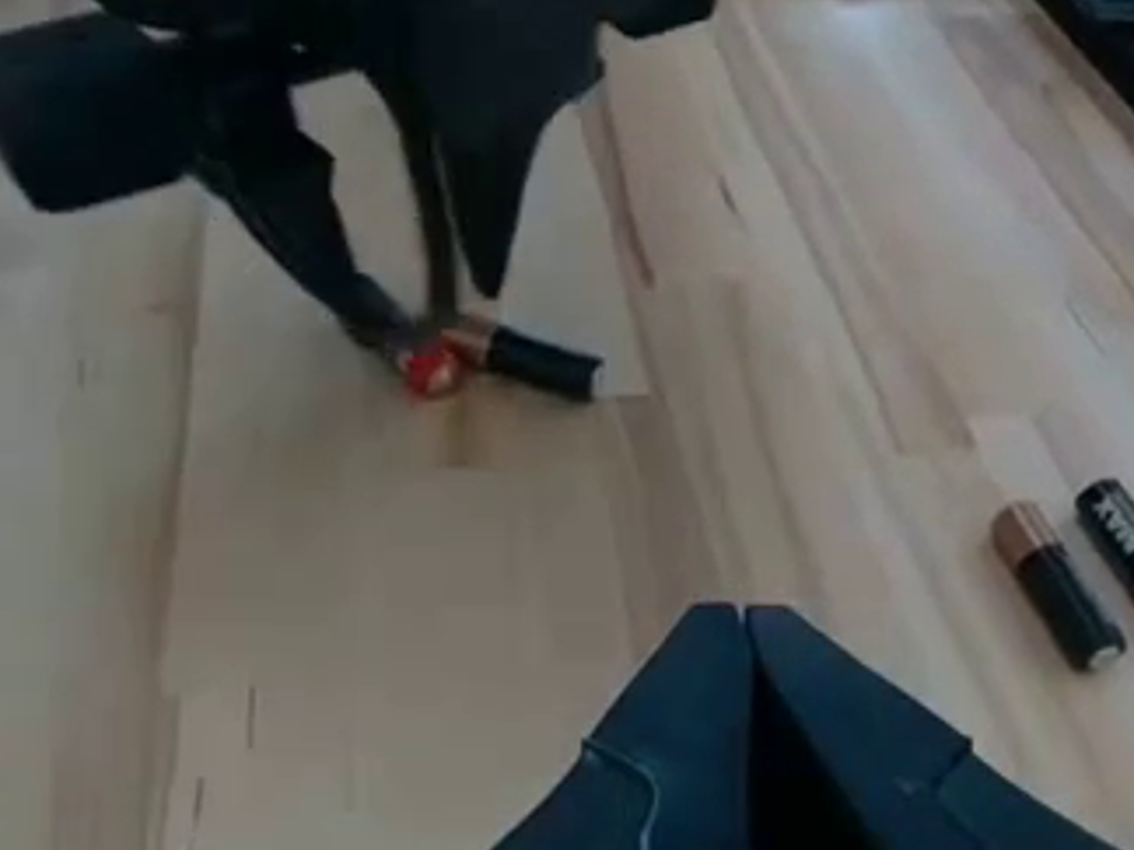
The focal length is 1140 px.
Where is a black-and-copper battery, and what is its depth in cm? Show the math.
Position in the image: (1086, 634)
Endpoints: (1005, 509), (1104, 662)
Size in pixels = sqrt((1104 - 1005)**2 + (662 - 509)**2) = 182 px
True size ~ 4.9 cm
Distance = focal length * true size / size in pixels = 1140 * 4.9 / 182 = 30.7 cm
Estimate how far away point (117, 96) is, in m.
0.245
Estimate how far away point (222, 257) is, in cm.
36.8
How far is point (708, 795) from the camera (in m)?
0.069
